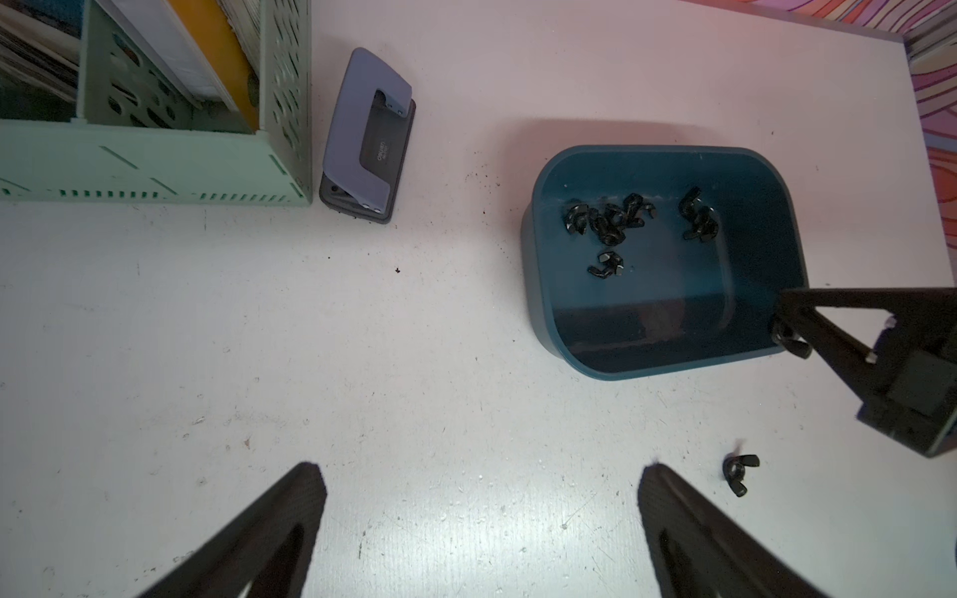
The left/right displacement of the grey-blue hole punch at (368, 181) relative to the tool tip is 81mm to the left.
The TCP, moving up or down in the tool frame to center on the grey-blue hole punch, needs to go 47mm up.
Ignoring sideways offset, the grey-blue hole punch is ahead of the fingertips along the gripper's axis by 190mm.
